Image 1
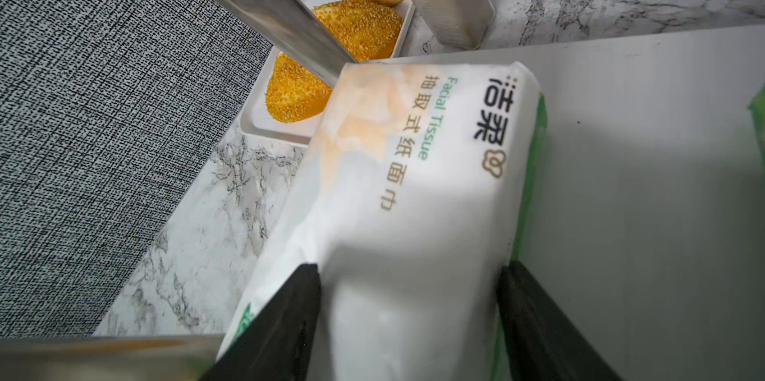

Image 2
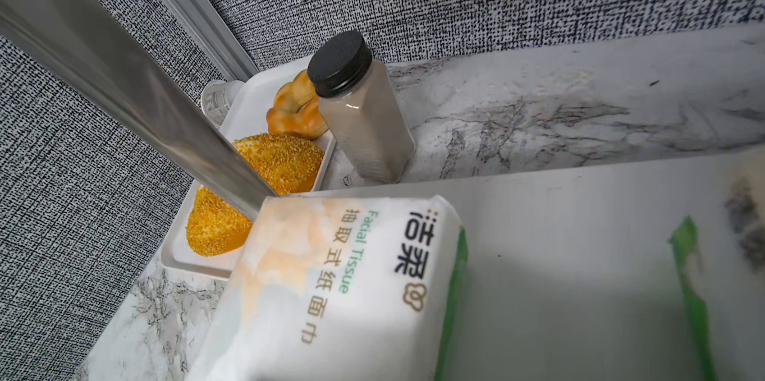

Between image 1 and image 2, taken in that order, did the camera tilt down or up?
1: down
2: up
2
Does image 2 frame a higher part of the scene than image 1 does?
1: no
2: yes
2
